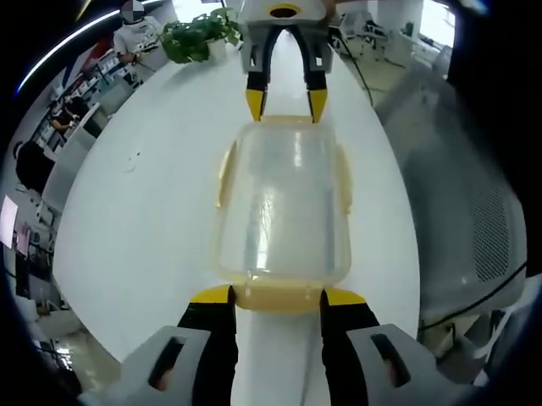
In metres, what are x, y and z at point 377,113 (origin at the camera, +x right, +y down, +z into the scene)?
(0.233, -0.205, 0.328)

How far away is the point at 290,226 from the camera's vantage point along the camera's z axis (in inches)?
7.92

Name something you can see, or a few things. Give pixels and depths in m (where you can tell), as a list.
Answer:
- grey mesh chair [474,228]
- long white table [152,221]: 0.268 m
- green potted plant [198,35]
- yellow end latch [276,297]: 0.111 m

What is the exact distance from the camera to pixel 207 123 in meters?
0.36

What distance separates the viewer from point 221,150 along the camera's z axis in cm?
31.7

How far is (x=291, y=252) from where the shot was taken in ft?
0.62

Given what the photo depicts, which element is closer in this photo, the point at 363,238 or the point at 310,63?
the point at 310,63

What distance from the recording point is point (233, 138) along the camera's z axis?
1.077 feet

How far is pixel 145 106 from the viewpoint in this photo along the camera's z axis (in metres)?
0.52

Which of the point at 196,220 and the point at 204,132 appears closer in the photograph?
the point at 196,220

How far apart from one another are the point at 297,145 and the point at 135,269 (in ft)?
1.13

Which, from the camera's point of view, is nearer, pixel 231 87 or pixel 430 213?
pixel 430 213

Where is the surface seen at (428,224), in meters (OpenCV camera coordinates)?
(0.241, 0.035, 0.205)

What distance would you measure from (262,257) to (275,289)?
3.05 inches

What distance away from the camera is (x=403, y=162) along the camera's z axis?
0.27m

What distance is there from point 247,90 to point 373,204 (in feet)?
0.77

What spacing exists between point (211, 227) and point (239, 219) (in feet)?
0.23

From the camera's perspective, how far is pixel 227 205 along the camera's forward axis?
0.21 metres
